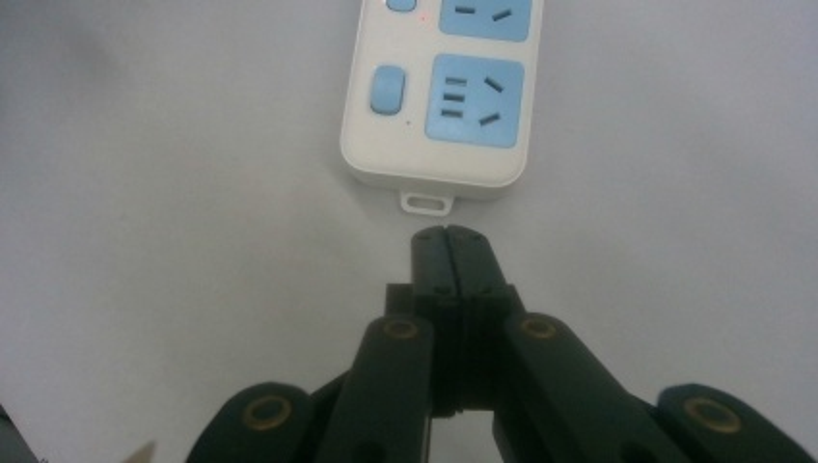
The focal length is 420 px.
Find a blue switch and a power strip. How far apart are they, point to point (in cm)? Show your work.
Blue switch: at (390, 76), depth ~ 16.1 cm
Power strip: at (435, 130), depth ~ 15.8 cm
Difference in the image plane ~ 2.7 cm
Depth difference = 16.1 - 15.8 = 0.3 cm
Total distance = sqrt(difference in the image plane**2 + depth difference**2) = sqrt(2.7**2 + 0.3**2) = 2.7 cm
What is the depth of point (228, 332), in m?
0.181
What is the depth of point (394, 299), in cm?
8.9
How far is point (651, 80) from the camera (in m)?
0.188
